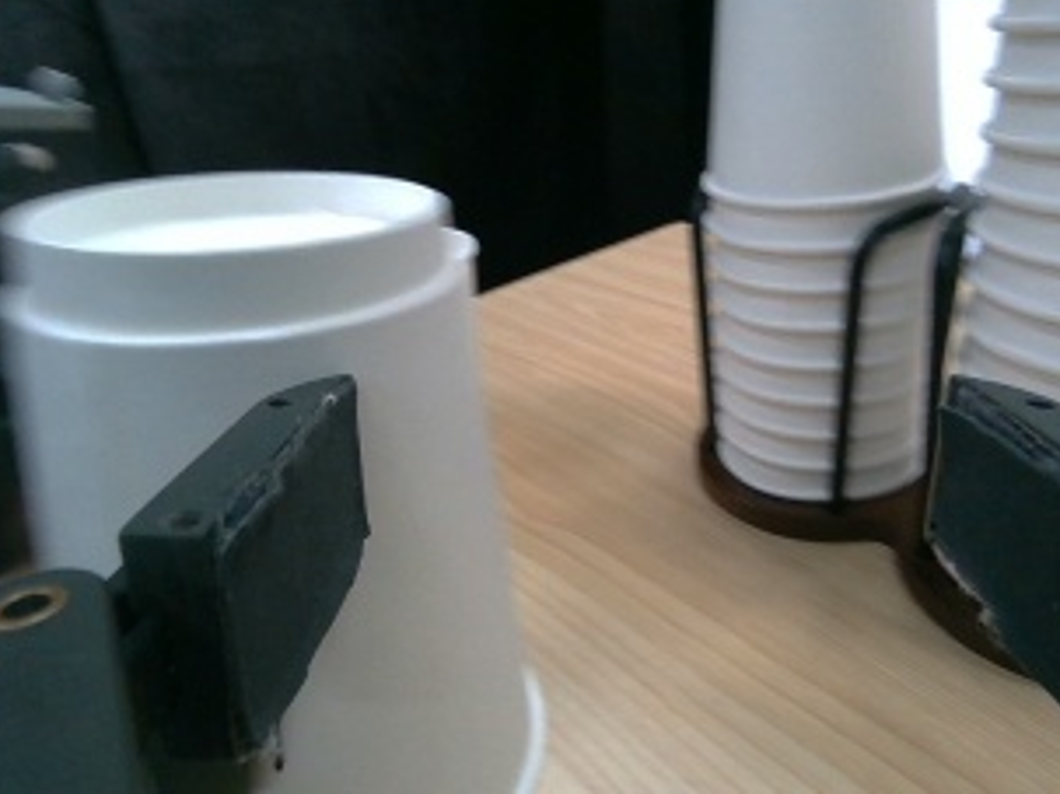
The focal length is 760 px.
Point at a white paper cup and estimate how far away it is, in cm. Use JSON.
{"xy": [823, 120], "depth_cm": 24.2}
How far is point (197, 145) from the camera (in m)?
1.085
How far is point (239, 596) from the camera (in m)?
0.065
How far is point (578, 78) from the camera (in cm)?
137.5
